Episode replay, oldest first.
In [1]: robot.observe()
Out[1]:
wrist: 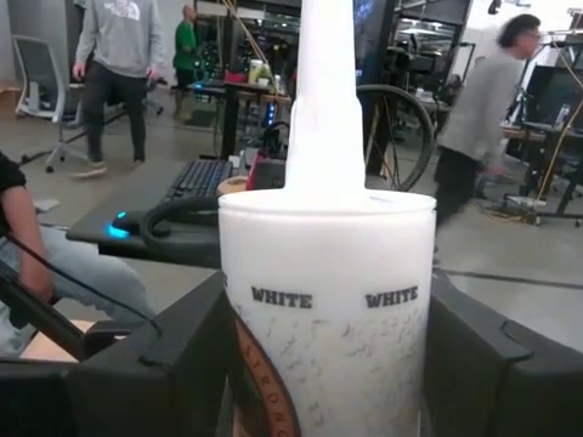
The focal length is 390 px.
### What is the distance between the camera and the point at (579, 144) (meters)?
About 4.1m

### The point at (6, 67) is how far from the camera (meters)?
About 4.6m

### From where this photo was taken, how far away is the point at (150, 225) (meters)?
About 0.9m

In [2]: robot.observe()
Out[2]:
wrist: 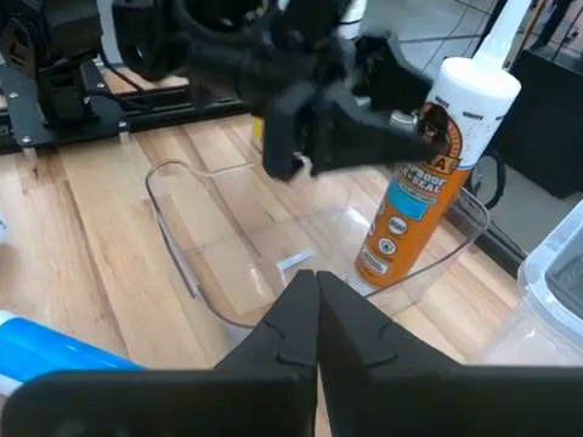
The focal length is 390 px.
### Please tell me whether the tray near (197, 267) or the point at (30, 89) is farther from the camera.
The point at (30, 89)

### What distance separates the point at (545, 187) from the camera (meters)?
About 2.1m

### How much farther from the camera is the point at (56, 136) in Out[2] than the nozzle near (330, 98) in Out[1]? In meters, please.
0.4m

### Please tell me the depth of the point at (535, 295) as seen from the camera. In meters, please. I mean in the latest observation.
About 0.2m

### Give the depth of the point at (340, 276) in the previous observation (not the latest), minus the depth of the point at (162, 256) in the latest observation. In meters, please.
-0.3m

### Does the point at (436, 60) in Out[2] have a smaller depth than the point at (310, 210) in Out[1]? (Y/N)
N

